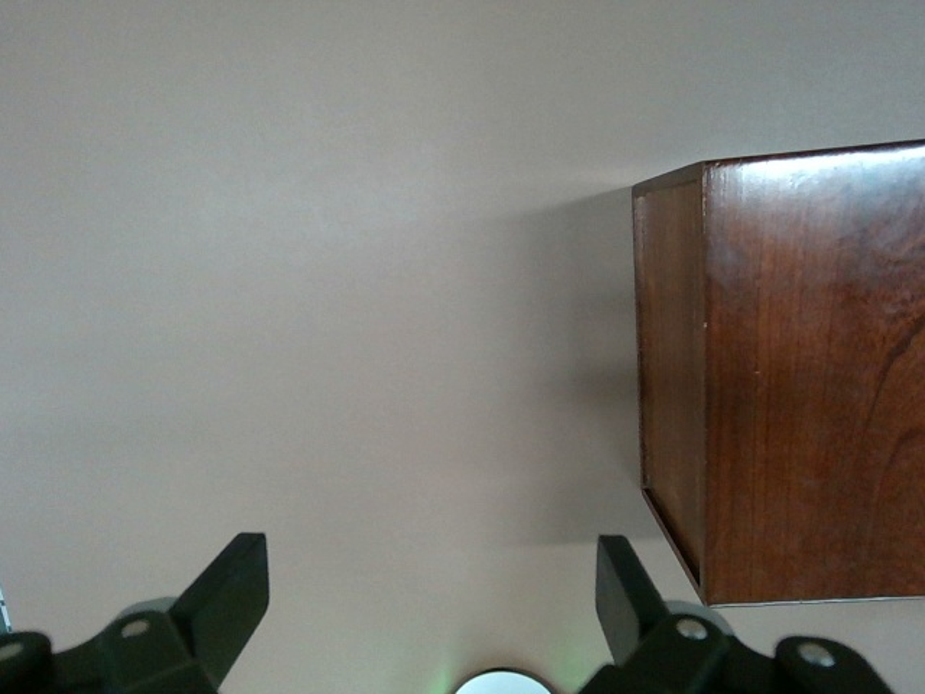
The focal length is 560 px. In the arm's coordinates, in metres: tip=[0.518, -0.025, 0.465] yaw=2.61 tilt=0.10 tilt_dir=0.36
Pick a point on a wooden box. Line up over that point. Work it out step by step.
Wooden box: pixel (782, 260)
Where the gripper would land: (485, 337)
Offset right in the picture ~ 0.215 m
Offset up in the picture ~ 0.082 m
Picture right, in the arm's axes = (cos(yaw), sin(yaw)) = (cos(2.61), sin(2.61)) = (-0.862, 0.507)
Picture up, in the arm's axes = (-sin(yaw), cos(yaw)) = (-0.507, -0.862)
Move = offset right * picture right + offset up * picture up = 0.215 * (-0.862, 0.507) + 0.082 * (-0.507, -0.862) = (-0.227, 0.038) m
New position = tip + move = (0.518, -0.025) + (-0.227, 0.038) = (0.291, 0.013) m
Distance to move = sqrt((-0.227)**2 + 0.038**2) = 0.230 m
Lined up to begin with (within 0.02 m)? 0.230 >= 0.02, so no
